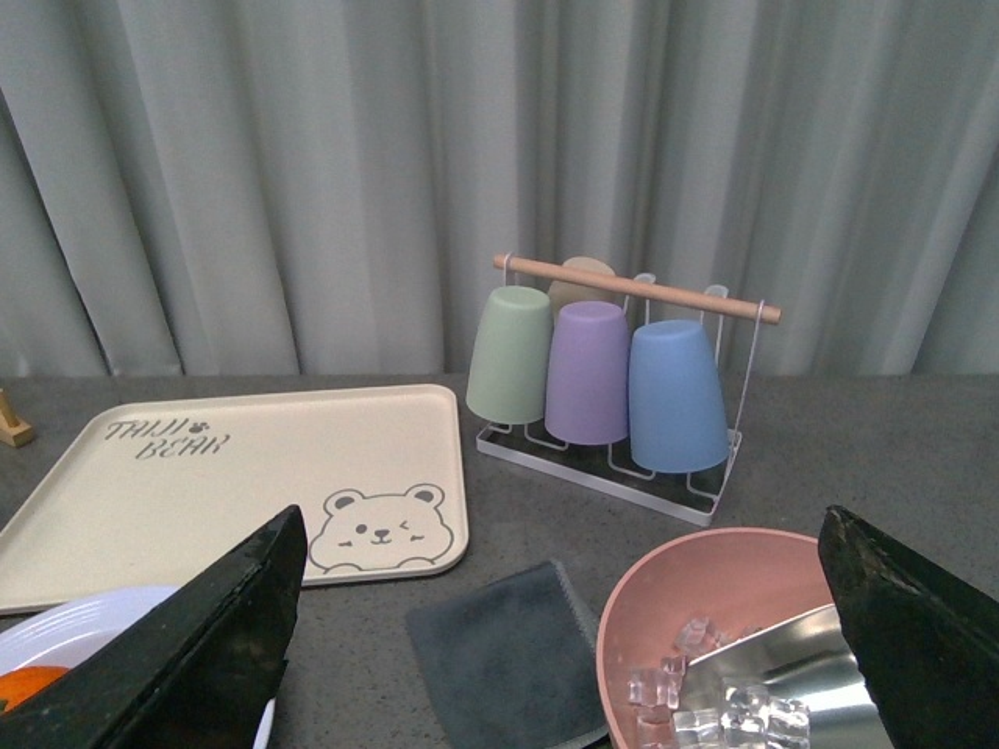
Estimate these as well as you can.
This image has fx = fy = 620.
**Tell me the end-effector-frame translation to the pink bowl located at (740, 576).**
5.6 in right / 9.1 in down / 7.8 in forward

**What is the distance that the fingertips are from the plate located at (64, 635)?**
about 17.6 in

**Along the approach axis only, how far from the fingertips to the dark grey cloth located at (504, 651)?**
about 7.5 in

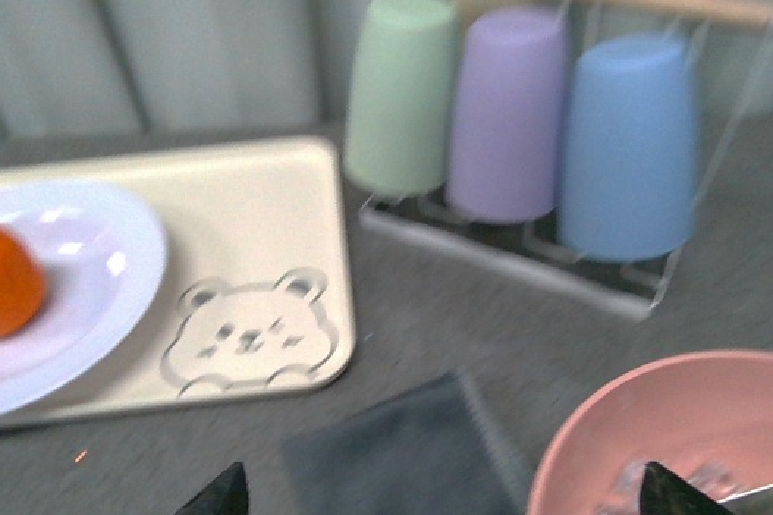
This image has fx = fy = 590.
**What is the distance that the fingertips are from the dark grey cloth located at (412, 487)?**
about 9.0 in

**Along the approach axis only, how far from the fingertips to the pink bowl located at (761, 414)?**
about 5.7 in

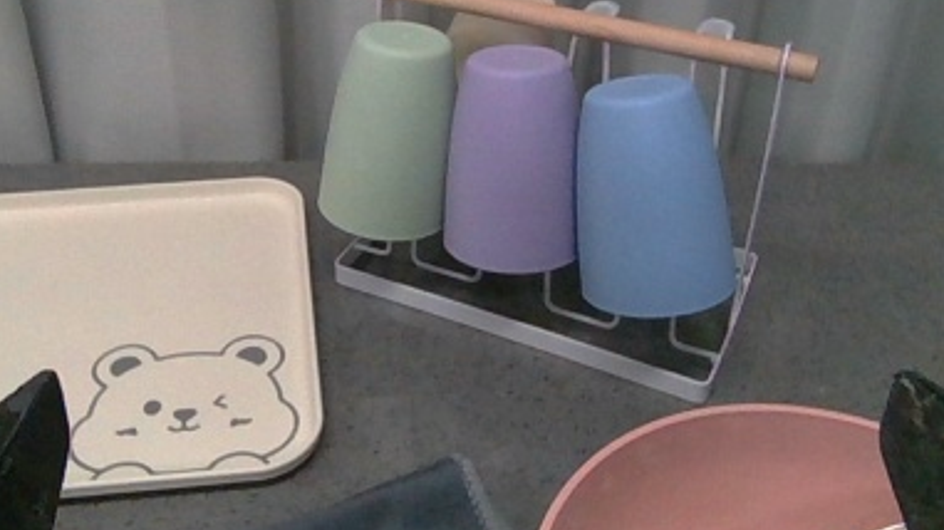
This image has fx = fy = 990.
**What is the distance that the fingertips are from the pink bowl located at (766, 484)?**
about 13.3 in

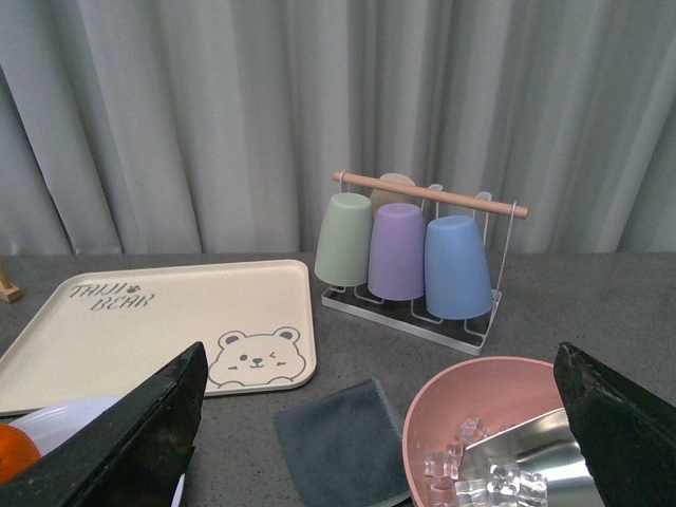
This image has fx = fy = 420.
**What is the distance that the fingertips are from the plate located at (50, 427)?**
about 17.5 in

